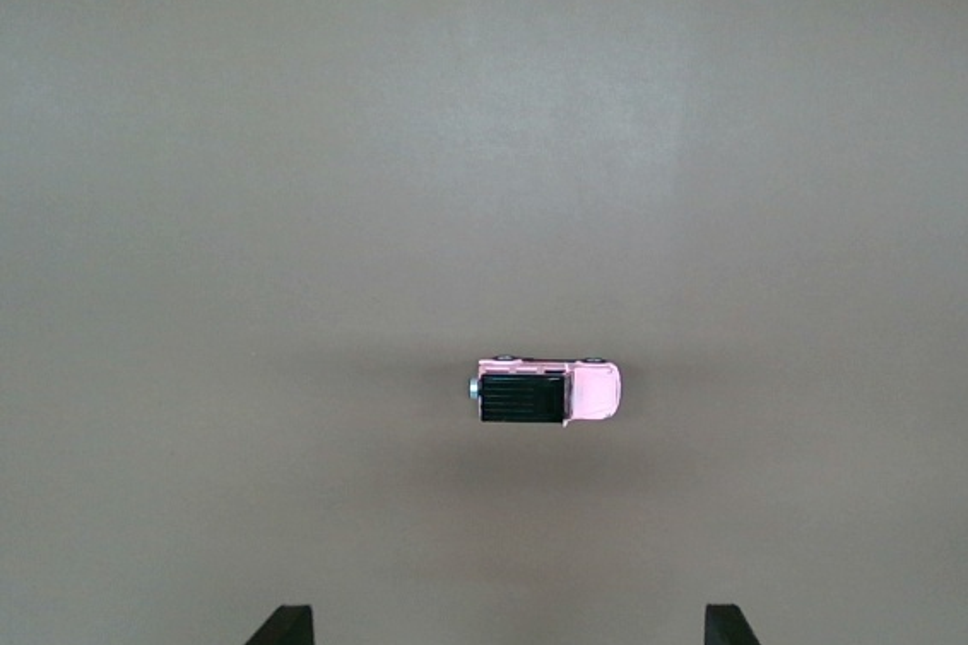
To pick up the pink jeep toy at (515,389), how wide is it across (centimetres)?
Approx. 5.4 centimetres.
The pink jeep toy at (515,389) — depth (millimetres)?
Approx. 558 millimetres.
